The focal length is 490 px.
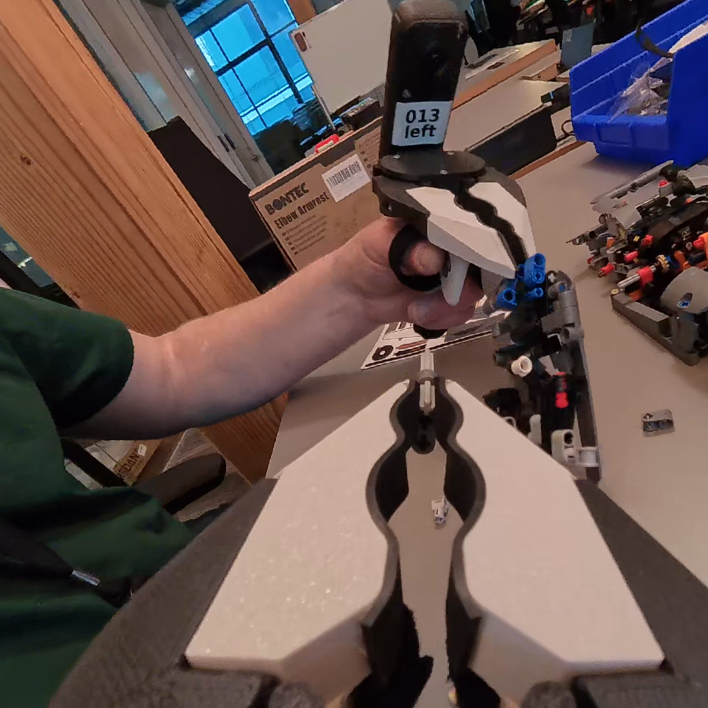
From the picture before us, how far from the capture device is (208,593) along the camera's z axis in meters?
0.071

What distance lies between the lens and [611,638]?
56mm

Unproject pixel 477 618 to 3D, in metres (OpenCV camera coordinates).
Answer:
(0.018, 0.037, 0.063)

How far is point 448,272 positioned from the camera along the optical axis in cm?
31.1

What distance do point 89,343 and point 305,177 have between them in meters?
0.432

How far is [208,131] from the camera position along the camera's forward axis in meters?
5.276

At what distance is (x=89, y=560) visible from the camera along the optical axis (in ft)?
1.006

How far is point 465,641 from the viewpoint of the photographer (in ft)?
0.220

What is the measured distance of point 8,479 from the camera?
31.0 cm

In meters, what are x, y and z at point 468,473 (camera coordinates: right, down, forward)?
(0.024, 0.024, 0.095)

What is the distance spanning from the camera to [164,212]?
2.524 feet

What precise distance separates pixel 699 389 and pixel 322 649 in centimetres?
27.1

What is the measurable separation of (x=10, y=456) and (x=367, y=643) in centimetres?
32.5

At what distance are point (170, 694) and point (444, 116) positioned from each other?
1.215ft

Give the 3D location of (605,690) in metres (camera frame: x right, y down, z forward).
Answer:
(0.031, 0.041, 0.051)

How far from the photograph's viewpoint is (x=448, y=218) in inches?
11.18

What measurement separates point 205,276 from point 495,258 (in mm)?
598
